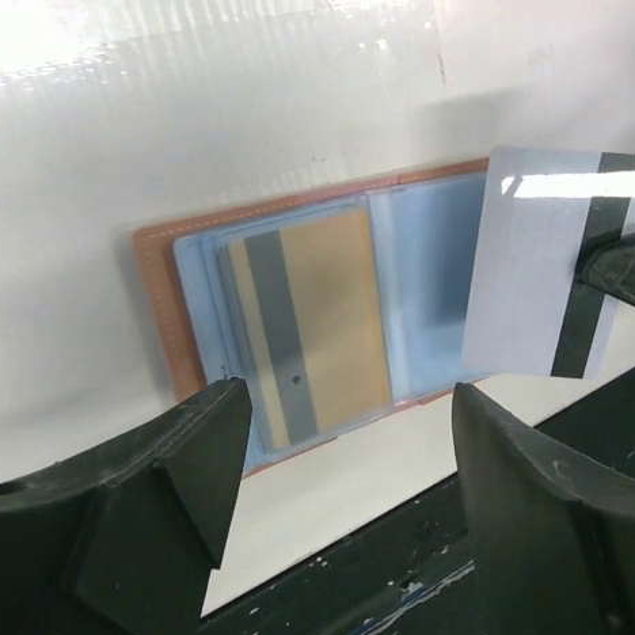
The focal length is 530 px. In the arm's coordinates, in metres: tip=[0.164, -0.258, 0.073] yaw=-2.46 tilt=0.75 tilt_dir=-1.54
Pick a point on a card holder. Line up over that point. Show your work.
Card holder: at (330, 304)
Going straight down, the gripper lands at: (278, 331)
Error right in the image ~ 0.022 m
Error up in the image ~ 0.007 m
Image right, in the arm's axes = (cos(yaw), sin(yaw)) = (cos(-2.46), sin(-2.46)) = (-0.777, -0.630)
Image up, in the arm's axes = (-sin(yaw), cos(yaw)) = (0.630, -0.777)
Move = error right * image right + error up * image up = 0.022 * (-0.777, -0.630) + 0.007 * (0.630, -0.777) = (-0.013, -0.019) m
New position = tip + move = (0.164, -0.258) + (-0.013, -0.019) = (0.151, -0.277) m
Distance to move = sqrt((-0.013)**2 + (-0.019)**2) = 0.023 m
Lined up already (within 0.02 m)? 0.023 >= 0.02, so no
